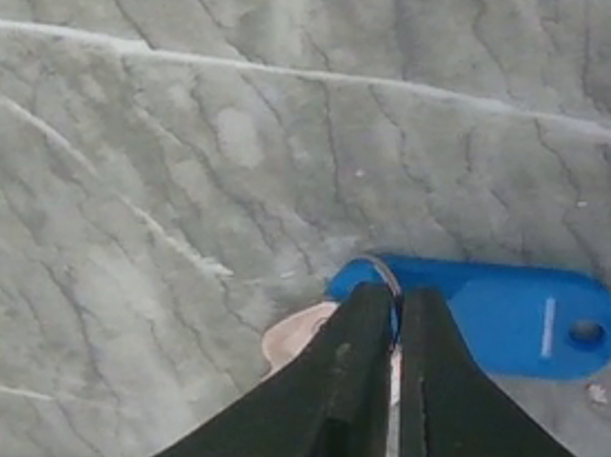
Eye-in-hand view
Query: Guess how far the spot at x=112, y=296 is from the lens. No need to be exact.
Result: 17 cm
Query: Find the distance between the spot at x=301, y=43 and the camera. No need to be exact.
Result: 14 cm
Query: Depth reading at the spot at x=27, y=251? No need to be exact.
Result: 17 cm
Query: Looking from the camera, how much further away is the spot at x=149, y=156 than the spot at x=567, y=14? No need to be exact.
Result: 3 cm
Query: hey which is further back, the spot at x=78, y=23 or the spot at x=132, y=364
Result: The spot at x=132, y=364
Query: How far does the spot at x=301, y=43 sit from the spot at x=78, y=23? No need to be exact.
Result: 3 cm
